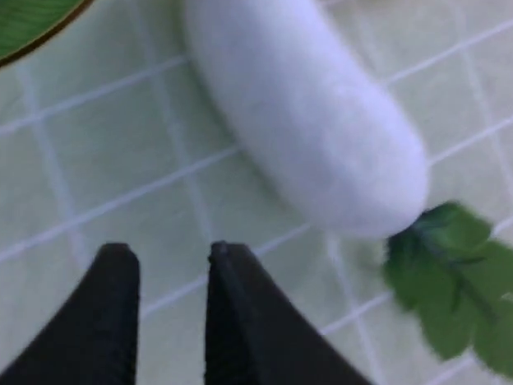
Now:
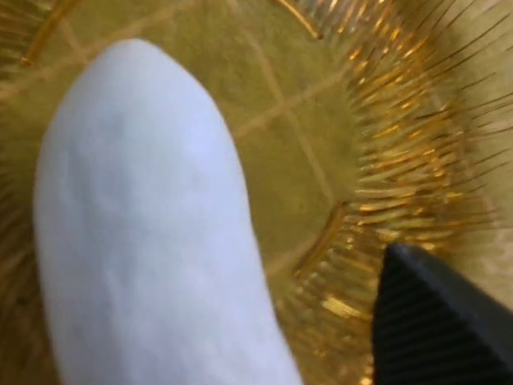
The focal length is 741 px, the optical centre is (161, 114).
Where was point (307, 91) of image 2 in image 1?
out of view
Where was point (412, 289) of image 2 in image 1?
on the gripper
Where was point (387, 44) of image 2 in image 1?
out of view
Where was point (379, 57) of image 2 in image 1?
out of view
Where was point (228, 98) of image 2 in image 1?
out of view
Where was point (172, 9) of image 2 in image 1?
out of view
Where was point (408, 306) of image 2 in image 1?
on the gripper
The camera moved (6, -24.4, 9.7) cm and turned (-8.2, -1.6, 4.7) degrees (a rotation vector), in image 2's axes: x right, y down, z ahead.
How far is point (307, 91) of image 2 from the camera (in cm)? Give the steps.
Match in image 1: out of view, so can't triangulate
Estimated depth ≈ 22.0 cm
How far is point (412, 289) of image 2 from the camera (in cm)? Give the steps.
Match in image 1: it moves with the camera, so can't triangulate
Estimated depth ≈ 10.3 cm
